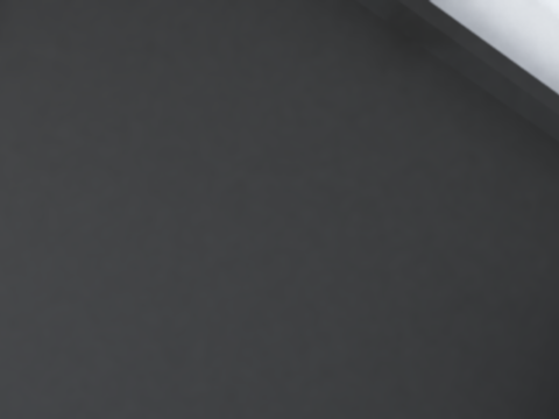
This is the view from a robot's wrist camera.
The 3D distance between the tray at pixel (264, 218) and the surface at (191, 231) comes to 24 mm.
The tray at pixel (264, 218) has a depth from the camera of 200 mm.
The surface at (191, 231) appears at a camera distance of 194 mm.
